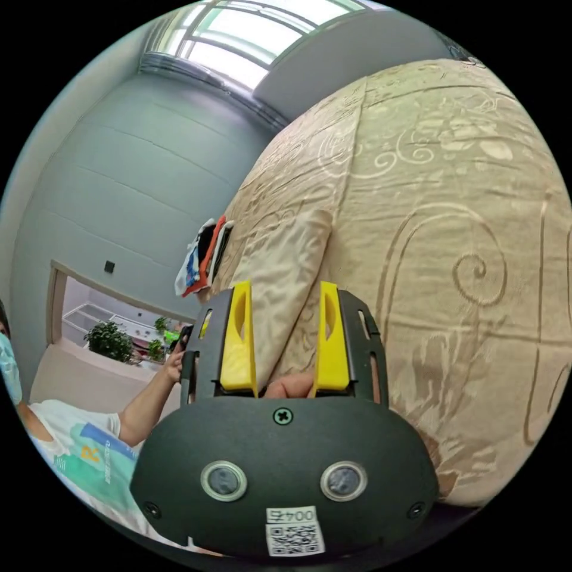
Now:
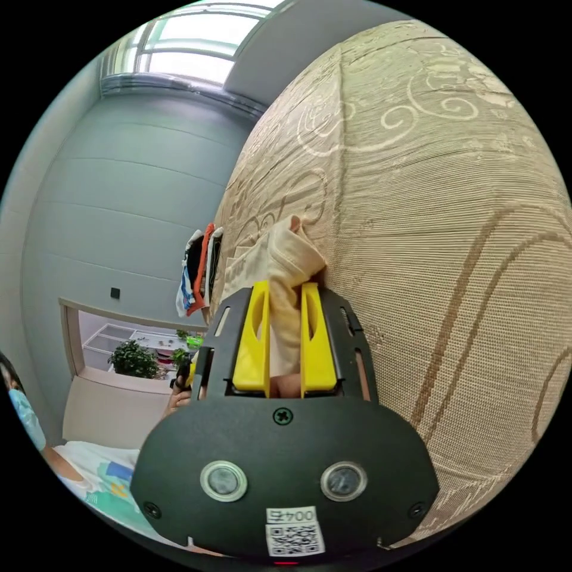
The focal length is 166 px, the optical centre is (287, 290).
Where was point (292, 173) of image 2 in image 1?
[312, 185]
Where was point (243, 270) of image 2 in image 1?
[265, 244]
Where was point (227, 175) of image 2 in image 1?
[240, 177]
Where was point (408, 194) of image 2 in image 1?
[377, 201]
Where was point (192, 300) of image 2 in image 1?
[197, 277]
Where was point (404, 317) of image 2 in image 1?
[371, 249]
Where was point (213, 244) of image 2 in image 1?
[224, 233]
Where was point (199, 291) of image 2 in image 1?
[205, 271]
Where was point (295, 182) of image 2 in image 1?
[313, 191]
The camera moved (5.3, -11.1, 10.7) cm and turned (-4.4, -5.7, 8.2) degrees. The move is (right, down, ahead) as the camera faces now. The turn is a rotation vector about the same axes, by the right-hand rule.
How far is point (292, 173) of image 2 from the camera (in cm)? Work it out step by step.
In image 1: (312, 185)
Lens distortion: too large to triangulate
Depth ≈ 28.0 cm
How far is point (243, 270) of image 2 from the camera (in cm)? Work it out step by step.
In image 1: (265, 244)
Lens distortion: small
Corrected for the turn = (265, 244) rotated by (4.4, 5.7, -8.2) degrees = (274, 233)
Parallax in y = 233 - 270 = -37 px
Pixels from centre = 233 - 290 = -57 px
Depth = (focal length · move down - pixels from centre · move ahead) / parallax = (166 · (-11.1) - (-57) · 10.7) / (-37) = (-1842.6 - (-609.9)) / (-37) = -1232.7 / (-37) = 33.3 cm
